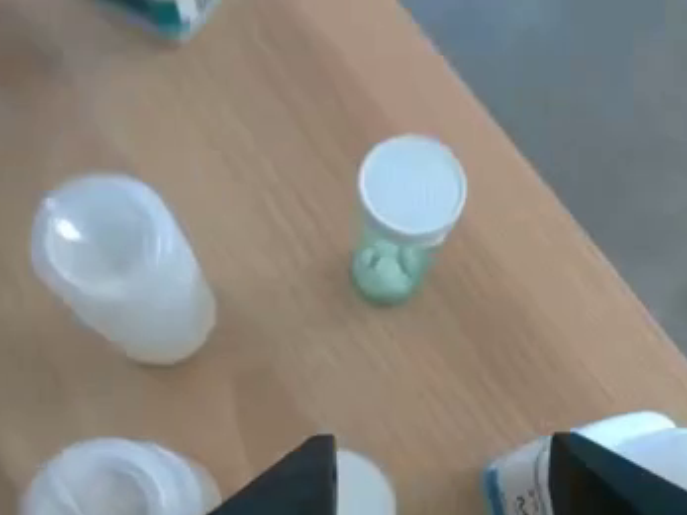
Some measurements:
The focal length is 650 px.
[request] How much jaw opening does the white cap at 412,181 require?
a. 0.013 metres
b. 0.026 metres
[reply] b.
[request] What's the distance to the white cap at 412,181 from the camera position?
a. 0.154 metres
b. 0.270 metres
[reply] a.
